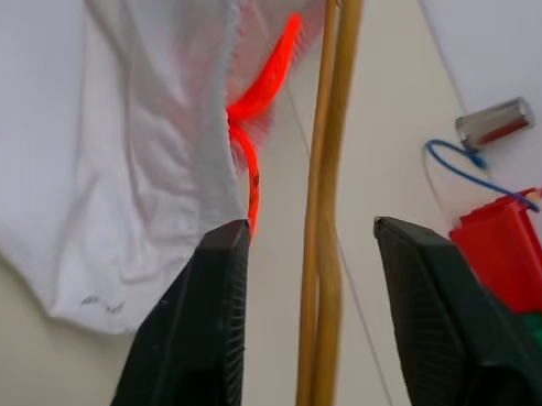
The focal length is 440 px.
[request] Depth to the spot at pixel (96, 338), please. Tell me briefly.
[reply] It's roughly 18.4 cm from the lens.
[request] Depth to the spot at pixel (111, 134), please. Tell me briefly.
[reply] It's roughly 19.8 cm from the lens.
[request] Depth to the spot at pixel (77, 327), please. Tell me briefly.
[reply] It's roughly 17.9 cm from the lens.
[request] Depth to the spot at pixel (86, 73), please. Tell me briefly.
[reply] It's roughly 21.3 cm from the lens.
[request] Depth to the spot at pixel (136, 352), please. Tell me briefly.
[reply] It's roughly 6.2 cm from the lens.
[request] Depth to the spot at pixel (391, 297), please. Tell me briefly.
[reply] It's roughly 9.1 cm from the lens.
